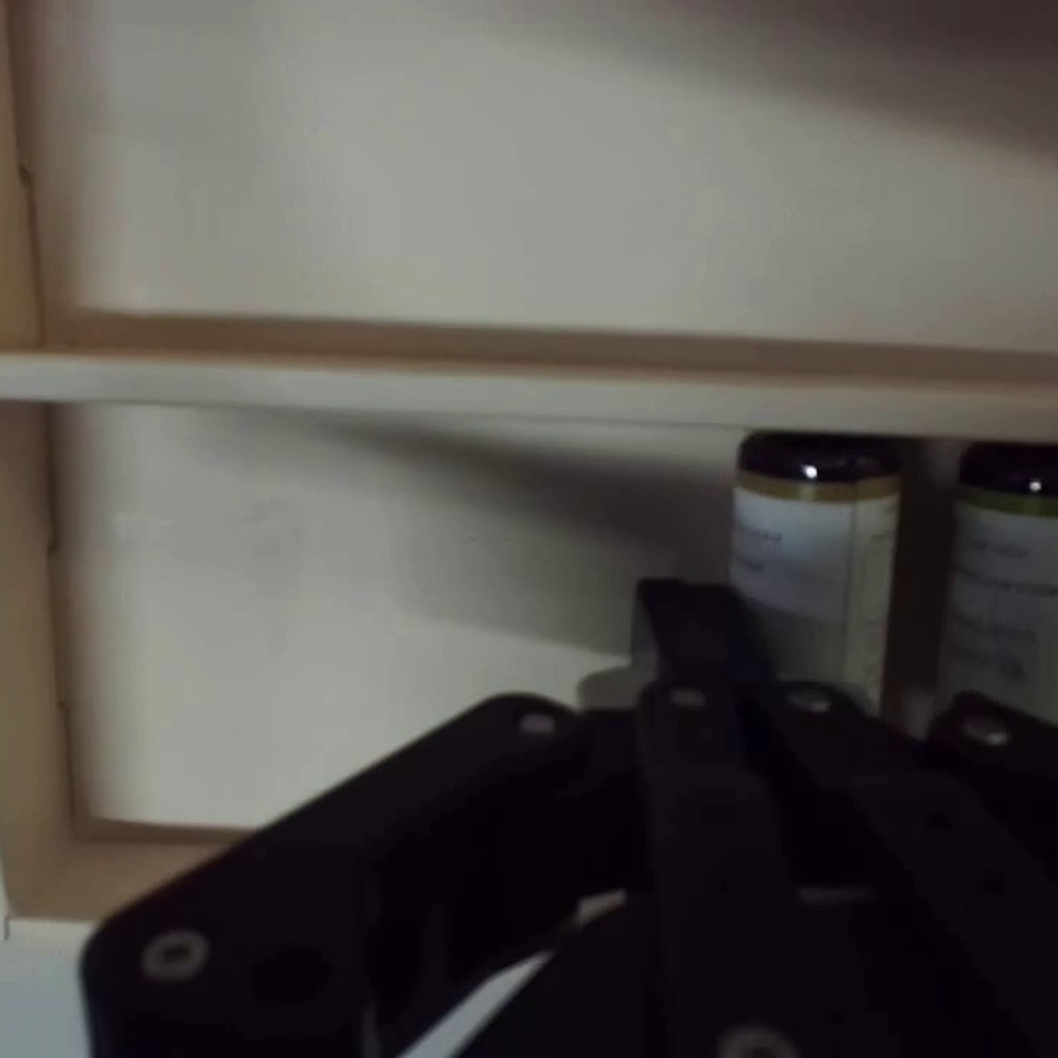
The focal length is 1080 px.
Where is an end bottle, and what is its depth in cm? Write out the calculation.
Pixel: (817, 550)
Edge pixels: (729, 563), (893, 577)
Span in the image = √((893 - 729)² + (577 - 563)²) = 165 px
True span ≈ 2.4 cm
Distance = focal length × true span / span in the image = 1080 × 2.4 / 165 = 15.7 cm
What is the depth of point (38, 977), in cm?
20.7
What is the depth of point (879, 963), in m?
0.089
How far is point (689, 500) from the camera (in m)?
0.179
